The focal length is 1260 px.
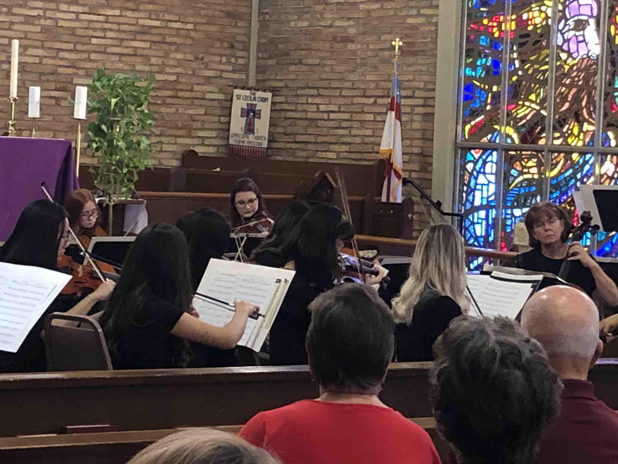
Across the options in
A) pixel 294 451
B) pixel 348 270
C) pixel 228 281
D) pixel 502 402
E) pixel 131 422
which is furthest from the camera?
pixel 348 270

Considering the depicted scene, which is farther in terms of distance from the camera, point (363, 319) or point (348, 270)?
point (348, 270)

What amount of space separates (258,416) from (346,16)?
9496 mm

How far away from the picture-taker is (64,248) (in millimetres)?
5489

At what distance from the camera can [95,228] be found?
24.3ft

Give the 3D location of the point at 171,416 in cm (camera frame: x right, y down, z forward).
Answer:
(-41, 54, 374)

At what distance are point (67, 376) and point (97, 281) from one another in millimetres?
2026

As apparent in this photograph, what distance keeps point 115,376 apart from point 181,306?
0.58 metres

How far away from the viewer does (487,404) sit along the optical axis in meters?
2.07

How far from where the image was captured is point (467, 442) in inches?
80.9

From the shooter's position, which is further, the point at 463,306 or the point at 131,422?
the point at 463,306

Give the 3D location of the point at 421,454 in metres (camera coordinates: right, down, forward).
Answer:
(0.23, 0.46, 2.62)

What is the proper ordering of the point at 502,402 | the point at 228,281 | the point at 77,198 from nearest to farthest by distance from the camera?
1. the point at 502,402
2. the point at 228,281
3. the point at 77,198

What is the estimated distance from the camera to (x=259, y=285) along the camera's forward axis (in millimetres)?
4468

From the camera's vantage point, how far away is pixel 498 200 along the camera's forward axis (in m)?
11.1

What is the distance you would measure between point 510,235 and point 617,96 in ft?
4.98

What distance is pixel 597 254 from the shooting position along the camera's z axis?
33.0ft

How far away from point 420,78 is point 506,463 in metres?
9.55

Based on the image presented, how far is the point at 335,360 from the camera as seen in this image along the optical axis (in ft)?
8.85

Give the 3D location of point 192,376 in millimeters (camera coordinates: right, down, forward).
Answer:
(-344, 426, 3731)

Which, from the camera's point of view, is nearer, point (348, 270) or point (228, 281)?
point (228, 281)

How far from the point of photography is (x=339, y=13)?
11.9 m

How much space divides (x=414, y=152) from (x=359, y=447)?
899 cm
